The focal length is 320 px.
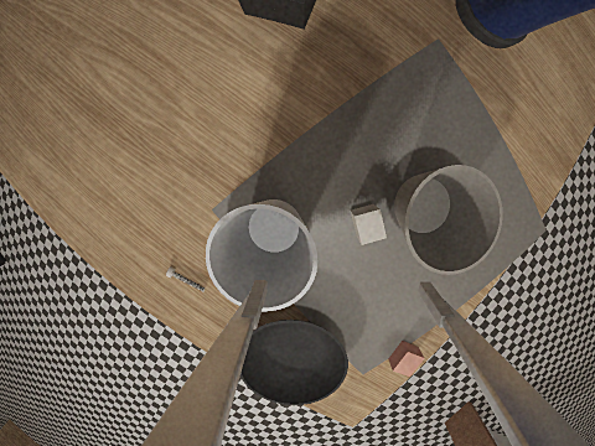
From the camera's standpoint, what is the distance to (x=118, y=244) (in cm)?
31.7

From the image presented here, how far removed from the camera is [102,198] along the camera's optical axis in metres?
0.305

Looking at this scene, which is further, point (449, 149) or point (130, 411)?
point (130, 411)

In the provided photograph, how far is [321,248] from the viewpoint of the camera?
310 mm

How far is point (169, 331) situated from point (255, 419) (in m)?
0.589

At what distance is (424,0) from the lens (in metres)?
0.250

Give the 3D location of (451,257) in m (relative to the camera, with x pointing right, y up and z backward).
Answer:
(0.134, -0.030, -0.251)

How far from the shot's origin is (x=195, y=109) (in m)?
0.283

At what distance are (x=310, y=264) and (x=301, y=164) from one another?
0.110 meters

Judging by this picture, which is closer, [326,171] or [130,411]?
[326,171]

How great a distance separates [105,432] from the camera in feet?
4.561

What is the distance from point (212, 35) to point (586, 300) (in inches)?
75.16

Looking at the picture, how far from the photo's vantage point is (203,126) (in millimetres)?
287

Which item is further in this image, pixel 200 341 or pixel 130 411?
pixel 130 411

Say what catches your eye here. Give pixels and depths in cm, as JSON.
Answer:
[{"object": "cup", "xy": [262, 253], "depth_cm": 30.0}, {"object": "bolt", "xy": [184, 279], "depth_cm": 31.5}, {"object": "block", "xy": [368, 223], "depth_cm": 27.4}, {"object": "bowl", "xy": [294, 362], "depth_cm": 33.8}]

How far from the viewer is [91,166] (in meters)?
0.298

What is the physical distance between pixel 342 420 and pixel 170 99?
0.440 m

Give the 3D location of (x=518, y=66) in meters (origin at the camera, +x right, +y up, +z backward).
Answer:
(0.243, 0.177, -0.259)
